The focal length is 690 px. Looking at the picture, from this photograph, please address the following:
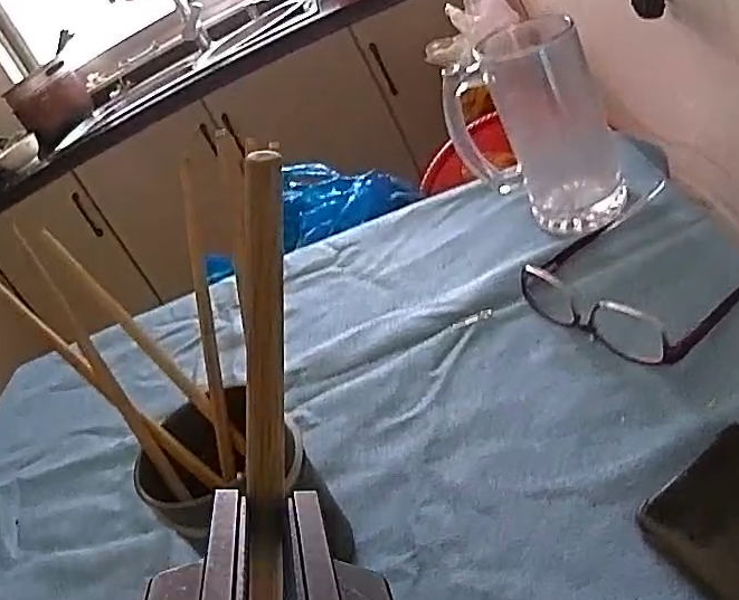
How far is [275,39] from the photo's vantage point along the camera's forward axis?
55.38 inches

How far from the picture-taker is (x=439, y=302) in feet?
1.657

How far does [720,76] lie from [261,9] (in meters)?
1.473

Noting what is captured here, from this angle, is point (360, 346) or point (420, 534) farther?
point (360, 346)

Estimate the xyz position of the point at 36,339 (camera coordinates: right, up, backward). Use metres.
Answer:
(-0.897, -0.102, -1.702)

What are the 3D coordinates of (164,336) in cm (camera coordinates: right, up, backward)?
(-19.7, -3.5, -64.4)

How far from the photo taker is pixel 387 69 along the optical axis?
145.4 centimetres

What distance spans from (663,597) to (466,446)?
0.502 ft

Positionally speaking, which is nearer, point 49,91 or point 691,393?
point 691,393

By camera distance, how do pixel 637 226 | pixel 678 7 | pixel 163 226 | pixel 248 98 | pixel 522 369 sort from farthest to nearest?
pixel 163 226, pixel 248 98, pixel 678 7, pixel 637 226, pixel 522 369

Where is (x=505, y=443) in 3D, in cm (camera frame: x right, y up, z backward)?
(7.8, -7.9, -37.6)

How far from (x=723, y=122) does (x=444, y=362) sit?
417 mm

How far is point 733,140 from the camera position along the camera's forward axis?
0.610m

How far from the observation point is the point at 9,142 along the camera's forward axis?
6.038 feet

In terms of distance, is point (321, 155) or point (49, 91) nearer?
point (321, 155)

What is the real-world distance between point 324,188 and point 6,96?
131.2 cm

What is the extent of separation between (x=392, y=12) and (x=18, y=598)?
4.350 ft

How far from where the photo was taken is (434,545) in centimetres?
33.8

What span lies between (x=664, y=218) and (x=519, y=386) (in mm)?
184

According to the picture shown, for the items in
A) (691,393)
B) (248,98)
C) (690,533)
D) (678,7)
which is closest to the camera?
(690,533)

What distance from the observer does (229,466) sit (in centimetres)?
33.0

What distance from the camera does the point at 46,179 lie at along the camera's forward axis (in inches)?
59.92

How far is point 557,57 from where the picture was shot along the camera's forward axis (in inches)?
17.54
